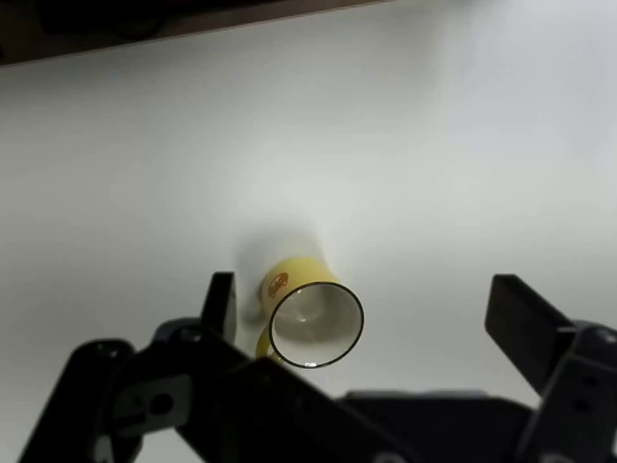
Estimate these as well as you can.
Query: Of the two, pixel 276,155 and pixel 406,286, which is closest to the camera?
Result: pixel 276,155
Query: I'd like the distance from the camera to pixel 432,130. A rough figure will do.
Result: 525 mm
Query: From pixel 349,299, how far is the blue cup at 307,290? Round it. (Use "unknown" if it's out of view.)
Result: unknown
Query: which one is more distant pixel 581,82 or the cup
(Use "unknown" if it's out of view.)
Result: pixel 581,82
